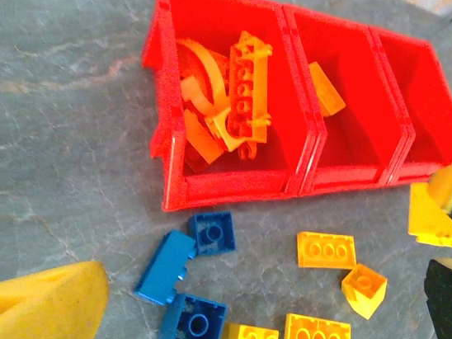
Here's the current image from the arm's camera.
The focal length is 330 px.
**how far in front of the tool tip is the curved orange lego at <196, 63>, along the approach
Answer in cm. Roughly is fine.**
The gripper's remaining advance to be level with the curved orange lego at <196, 63> is 22 centimeters.

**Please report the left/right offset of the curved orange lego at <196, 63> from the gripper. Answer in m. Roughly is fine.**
In the left-right direction, the curved orange lego at <196, 63> is displaced from the claw by 0.06 meters left.

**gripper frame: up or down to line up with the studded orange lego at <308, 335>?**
To aim directly at the studded orange lego at <308, 335>, the end effector must shift, in its own frame, down.

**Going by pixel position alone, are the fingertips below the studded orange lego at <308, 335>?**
No.

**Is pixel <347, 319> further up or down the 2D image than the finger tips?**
In the 2D image, pixel <347, 319> appears further down.

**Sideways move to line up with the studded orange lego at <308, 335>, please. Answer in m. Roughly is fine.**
With respect to the gripper tips, the lateral displacement of the studded orange lego at <308, 335> is 0.04 meters right.

